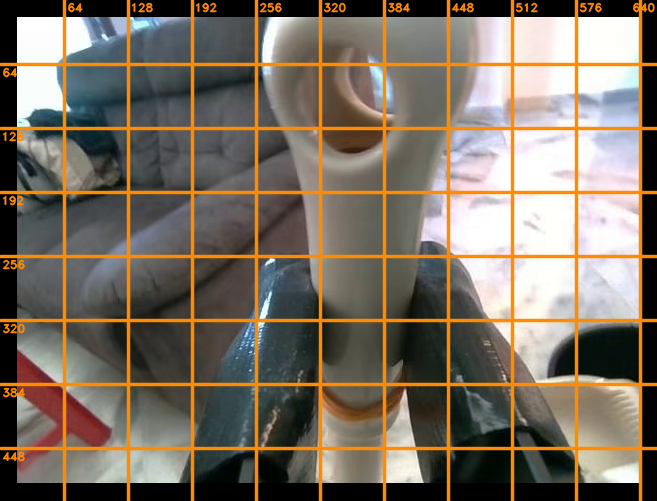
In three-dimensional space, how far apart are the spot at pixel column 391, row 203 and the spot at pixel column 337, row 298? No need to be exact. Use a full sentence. The spot at pixel column 391, row 203 and the spot at pixel column 337, row 298 sit about 2 centimetres from each other.
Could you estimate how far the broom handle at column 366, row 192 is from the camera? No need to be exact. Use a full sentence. The broom handle at column 366, row 192 appears at a camera distance of 6 centimetres.
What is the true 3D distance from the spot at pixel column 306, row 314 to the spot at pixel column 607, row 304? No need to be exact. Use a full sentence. A straight line from the spot at pixel column 306, row 314 to the spot at pixel column 607, row 304 would be 127 centimetres long.
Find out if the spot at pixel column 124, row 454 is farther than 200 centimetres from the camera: Nope
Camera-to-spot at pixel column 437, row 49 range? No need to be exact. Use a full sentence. The spot at pixel column 437, row 49 appears at a camera distance of 7 centimetres.
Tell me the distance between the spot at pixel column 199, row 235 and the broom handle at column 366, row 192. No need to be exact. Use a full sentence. The 3D distance between the spot at pixel column 199, row 235 and the broom handle at column 366, row 192 comes to 79 centimetres.
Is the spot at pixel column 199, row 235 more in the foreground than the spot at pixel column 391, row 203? Nope
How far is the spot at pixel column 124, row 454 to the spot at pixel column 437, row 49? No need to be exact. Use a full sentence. The spot at pixel column 124, row 454 and the spot at pixel column 437, row 49 sit about 120 centimetres from each other.
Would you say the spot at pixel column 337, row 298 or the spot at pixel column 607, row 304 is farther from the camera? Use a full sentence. Given the spot at pixel column 337, row 298 and the spot at pixel column 607, row 304, the farther one from the lens is the spot at pixel column 607, row 304.
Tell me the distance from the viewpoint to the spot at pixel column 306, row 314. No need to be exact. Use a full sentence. The spot at pixel column 306, row 314 appears at a camera distance of 7 centimetres.
